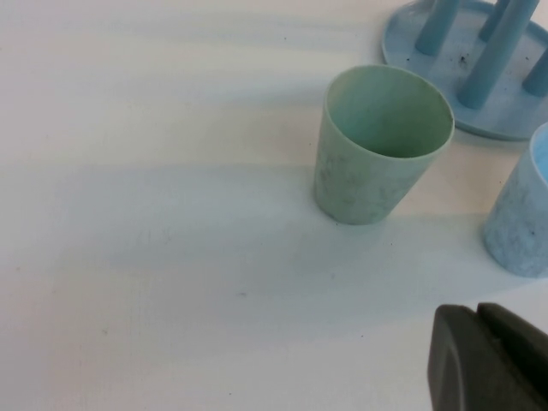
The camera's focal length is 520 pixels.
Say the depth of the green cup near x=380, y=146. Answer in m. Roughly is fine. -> 0.38 m
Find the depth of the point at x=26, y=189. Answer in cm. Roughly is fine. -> 35 cm
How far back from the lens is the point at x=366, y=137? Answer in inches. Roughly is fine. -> 15 in
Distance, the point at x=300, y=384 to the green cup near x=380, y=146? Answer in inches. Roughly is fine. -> 7 in
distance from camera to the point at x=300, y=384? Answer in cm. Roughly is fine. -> 30 cm
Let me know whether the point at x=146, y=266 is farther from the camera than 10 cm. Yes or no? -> Yes
